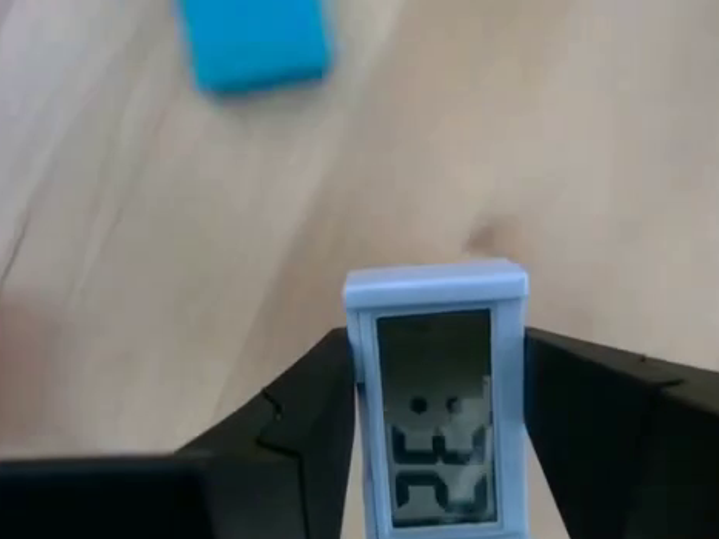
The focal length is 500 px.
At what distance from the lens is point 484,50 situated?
14.9 centimetres

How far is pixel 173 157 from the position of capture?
147 mm

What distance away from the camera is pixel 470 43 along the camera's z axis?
14.9 cm

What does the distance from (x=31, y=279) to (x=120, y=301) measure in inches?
0.98

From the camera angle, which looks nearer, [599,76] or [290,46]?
[290,46]

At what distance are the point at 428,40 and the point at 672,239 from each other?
101mm

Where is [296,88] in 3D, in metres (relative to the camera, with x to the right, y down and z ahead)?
(-0.018, -0.053, 0.147)

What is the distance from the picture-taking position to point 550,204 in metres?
0.153

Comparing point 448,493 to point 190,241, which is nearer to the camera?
point 448,493

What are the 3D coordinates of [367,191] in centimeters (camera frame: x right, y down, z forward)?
(0.3, -2.3, 15.0)

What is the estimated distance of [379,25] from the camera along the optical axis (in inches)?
5.79

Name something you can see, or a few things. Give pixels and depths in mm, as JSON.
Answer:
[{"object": "small pale-blue digital clock", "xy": [436, 396], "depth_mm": 98}]

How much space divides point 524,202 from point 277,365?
0.297ft

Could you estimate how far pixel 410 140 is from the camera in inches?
5.90

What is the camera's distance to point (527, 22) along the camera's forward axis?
149 millimetres

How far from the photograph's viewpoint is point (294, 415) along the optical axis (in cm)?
6.7

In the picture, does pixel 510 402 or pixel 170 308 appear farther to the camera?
pixel 170 308

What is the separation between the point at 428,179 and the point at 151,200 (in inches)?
3.19
